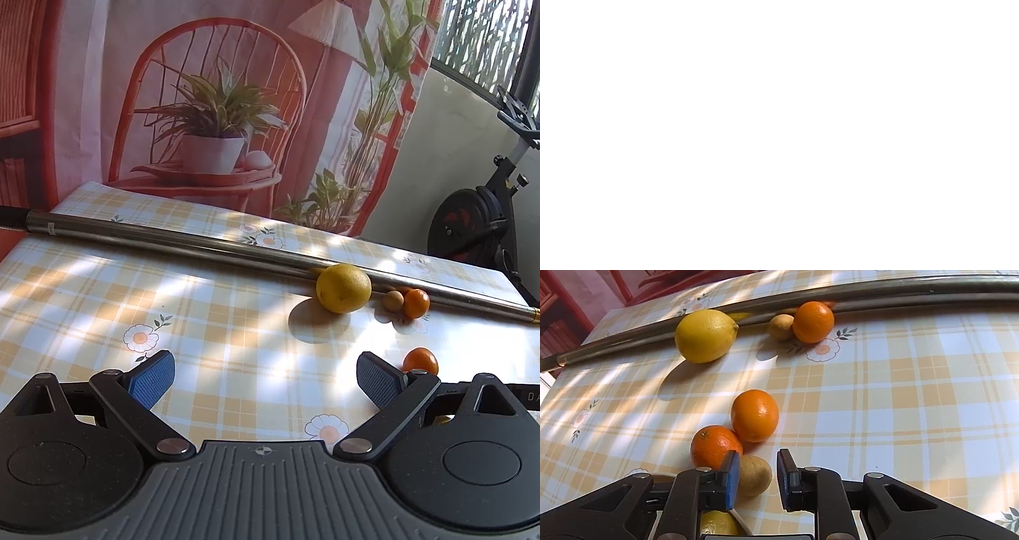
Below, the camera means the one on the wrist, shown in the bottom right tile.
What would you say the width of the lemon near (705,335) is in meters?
0.057 meters.
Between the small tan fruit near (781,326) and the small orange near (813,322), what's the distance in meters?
0.033 meters.
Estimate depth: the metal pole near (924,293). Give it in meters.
0.218 meters.
